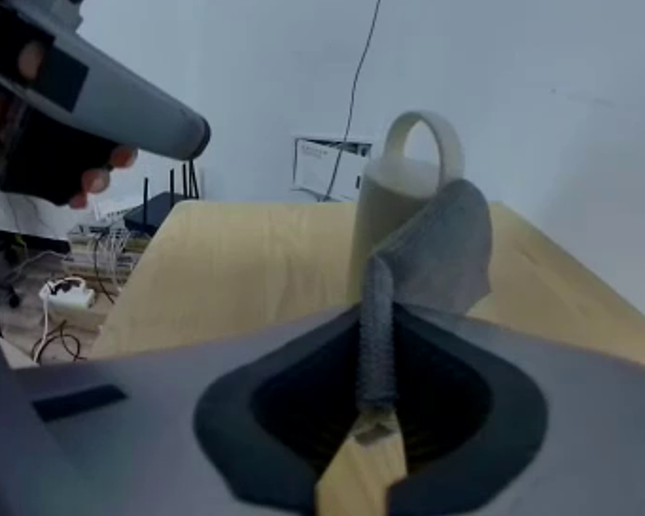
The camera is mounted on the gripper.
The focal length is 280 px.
Q1. Depth of the spot at x=445, y=40 from the viewer? Roughly is fine. Say it as you would aloud.
A1. fifty-eight centimetres

Q2. how far away is the spot at x=311, y=51 from the camera in this shot
Roughly is fine. Say it as you would aloud.
A2. seventy-seven centimetres

Q3. Checking: how far is the spot at x=320, y=31 from my camera right now? Roughly is fine. Say it as you would aloud.
A3. seventy-three centimetres

Q4. What's the camera's distance to the spot at x=596, y=51? Roughly is fine. Say it as you would aloud.
A4. twenty-two centimetres

Q5. Could you work out the distance between the spot at x=445, y=40 and the spot at x=445, y=106? Roughly is fine. Say it as you would aloud.
A5. twenty centimetres

